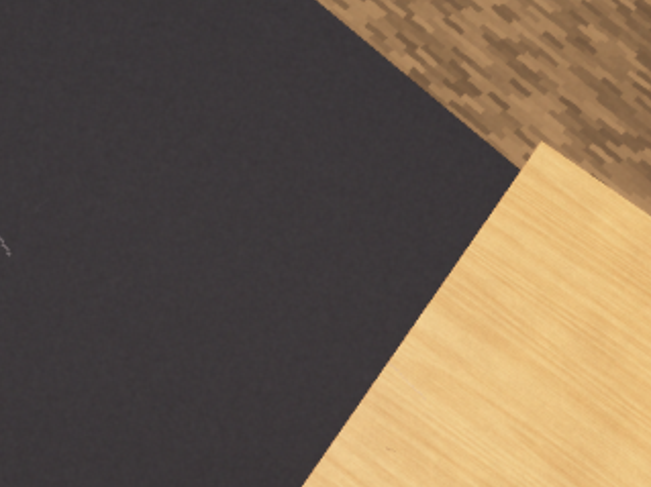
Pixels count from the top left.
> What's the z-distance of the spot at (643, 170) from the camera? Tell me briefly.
About 1.392 metres.
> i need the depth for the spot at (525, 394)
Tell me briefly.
0.308 metres, roughly.
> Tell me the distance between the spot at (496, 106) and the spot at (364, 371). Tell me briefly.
I get 1.134 metres.
